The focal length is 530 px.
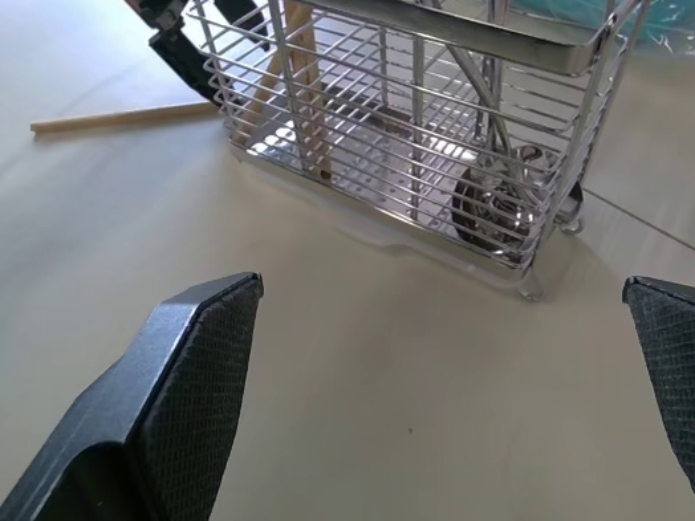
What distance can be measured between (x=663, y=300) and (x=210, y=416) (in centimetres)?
7.7

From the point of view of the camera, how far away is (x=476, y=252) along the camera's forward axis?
0.273m

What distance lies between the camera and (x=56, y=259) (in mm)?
314

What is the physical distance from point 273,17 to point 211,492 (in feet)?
0.695

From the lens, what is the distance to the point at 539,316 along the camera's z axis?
10.25 inches

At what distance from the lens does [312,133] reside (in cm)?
31.8

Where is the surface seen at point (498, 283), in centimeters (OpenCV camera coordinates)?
(8.0, 1.2, 27.4)

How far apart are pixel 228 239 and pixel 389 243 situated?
0.316ft

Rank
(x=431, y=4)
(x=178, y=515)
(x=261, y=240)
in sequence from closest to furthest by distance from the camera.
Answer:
(x=178, y=515) < (x=431, y=4) < (x=261, y=240)

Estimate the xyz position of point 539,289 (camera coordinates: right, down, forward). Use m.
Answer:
(0.101, 0.015, 0.271)

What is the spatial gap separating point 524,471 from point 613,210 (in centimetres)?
17.5

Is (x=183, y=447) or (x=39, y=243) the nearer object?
(x=183, y=447)

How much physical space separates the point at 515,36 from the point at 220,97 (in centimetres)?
22.8

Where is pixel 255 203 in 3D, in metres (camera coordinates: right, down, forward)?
(-0.058, -0.036, 0.334)

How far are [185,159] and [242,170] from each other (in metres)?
0.045

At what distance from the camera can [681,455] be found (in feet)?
0.267

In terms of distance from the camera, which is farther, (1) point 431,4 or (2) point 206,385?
(1) point 431,4

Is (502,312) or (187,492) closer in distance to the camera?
(187,492)

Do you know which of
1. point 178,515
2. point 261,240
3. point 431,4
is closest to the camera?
point 178,515

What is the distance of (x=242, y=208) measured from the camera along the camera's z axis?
33.1cm

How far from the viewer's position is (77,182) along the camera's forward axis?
36.0 centimetres

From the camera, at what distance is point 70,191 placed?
0.354 metres

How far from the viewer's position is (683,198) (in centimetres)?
30.8
